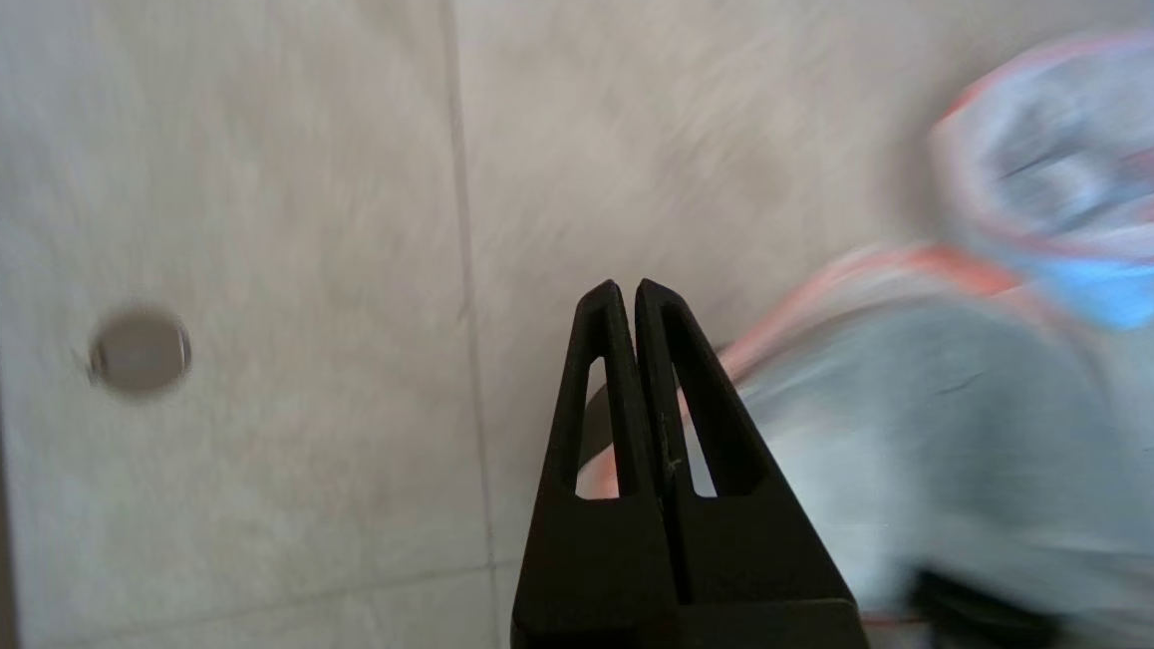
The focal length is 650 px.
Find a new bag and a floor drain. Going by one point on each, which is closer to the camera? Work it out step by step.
New bag: at (934, 463), depth ≈ 23.3 cm
Floor drain: at (138, 353), depth ≈ 43.5 cm
Depths: 23.3 < 43.5
Closer to the camera: new bag
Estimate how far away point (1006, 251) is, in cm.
56.1
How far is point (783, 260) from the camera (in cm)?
56.7
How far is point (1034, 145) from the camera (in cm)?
56.6
